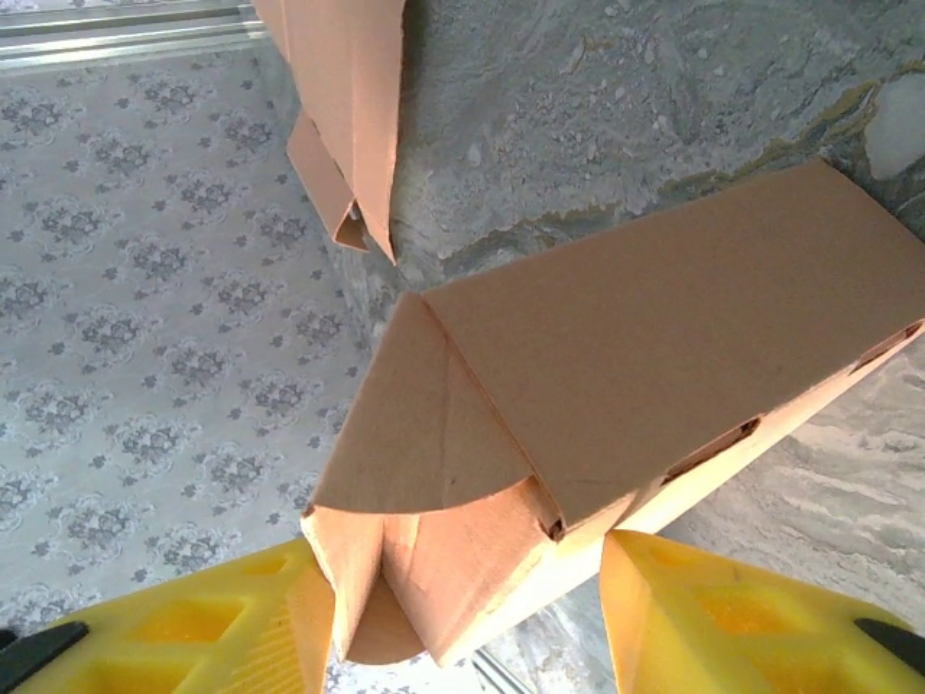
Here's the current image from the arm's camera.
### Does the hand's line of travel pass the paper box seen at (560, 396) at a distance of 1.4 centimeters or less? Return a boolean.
False

